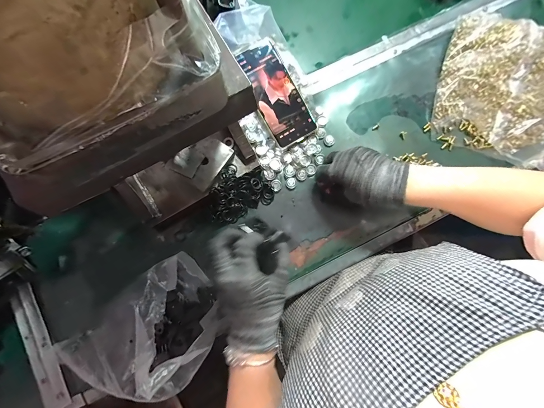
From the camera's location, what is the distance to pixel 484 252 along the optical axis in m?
0.538

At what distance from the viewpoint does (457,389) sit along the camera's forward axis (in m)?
0.167

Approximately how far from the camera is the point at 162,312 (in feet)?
1.089

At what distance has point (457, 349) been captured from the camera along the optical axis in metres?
0.182

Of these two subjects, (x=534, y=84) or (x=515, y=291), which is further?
(x=534, y=84)

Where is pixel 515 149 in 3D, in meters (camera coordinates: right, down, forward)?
(0.413, -0.093, 0.417)

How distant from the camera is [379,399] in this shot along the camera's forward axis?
18.4cm

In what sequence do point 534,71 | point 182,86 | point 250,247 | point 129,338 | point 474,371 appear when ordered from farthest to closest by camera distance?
point 534,71 > point 129,338 > point 250,247 > point 474,371 > point 182,86

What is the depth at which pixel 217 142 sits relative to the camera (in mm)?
376

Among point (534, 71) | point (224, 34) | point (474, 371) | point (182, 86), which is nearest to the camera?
point (182, 86)

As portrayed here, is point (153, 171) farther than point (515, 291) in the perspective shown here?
Yes

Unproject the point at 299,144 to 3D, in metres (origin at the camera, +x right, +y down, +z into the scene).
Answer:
(0.047, -0.100, 0.415)

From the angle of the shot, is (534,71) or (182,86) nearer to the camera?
(182,86)

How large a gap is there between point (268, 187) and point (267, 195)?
0.042 feet

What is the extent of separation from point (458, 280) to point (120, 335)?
386 mm

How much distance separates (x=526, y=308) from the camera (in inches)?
6.89

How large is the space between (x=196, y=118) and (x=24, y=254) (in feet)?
1.208

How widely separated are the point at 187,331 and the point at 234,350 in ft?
0.354

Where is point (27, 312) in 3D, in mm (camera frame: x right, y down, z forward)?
(-363, 160, 364)

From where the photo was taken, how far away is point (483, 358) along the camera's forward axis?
170 mm

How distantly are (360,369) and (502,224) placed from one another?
27.2 centimetres

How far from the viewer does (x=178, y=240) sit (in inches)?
15.55

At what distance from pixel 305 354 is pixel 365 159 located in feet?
0.810
